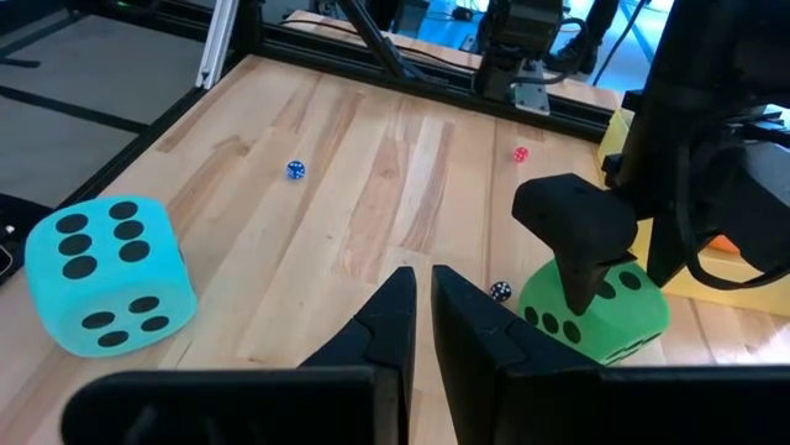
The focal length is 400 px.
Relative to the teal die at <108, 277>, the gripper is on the right.
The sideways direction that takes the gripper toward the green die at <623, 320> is right.
